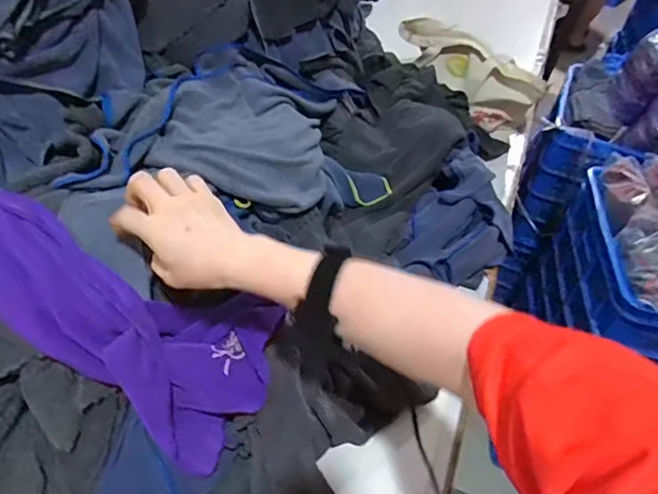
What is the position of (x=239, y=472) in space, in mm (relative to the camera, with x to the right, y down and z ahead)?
(-95, 240, 520)

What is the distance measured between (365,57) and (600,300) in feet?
2.207

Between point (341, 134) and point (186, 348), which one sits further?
point (341, 134)

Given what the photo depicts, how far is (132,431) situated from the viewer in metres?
0.474

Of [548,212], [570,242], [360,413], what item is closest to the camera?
[360,413]

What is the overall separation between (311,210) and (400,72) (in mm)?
462

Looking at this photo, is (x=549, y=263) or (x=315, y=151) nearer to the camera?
(x=315, y=151)

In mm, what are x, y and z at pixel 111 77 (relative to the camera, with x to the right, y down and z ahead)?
(-276, -214, 632)

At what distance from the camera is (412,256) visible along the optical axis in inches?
28.36

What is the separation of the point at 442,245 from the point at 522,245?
79.5 centimetres

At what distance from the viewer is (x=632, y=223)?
894 millimetres

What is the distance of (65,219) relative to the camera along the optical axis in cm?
48.7

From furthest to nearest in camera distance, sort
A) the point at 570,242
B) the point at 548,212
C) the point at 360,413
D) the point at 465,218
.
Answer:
1. the point at 548,212
2. the point at 570,242
3. the point at 465,218
4. the point at 360,413

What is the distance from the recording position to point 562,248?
45.00 inches

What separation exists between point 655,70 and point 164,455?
129.5 centimetres

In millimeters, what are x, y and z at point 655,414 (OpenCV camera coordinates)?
(148, 76, 224)

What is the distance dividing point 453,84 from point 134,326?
0.837 metres

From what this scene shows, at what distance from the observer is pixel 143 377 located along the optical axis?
439mm

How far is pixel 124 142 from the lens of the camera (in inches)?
23.84

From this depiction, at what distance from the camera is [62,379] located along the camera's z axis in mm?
457

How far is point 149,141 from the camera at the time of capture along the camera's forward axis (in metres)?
0.617

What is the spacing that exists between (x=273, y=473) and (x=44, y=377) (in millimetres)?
235

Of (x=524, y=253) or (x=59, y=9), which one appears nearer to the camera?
(x=59, y=9)
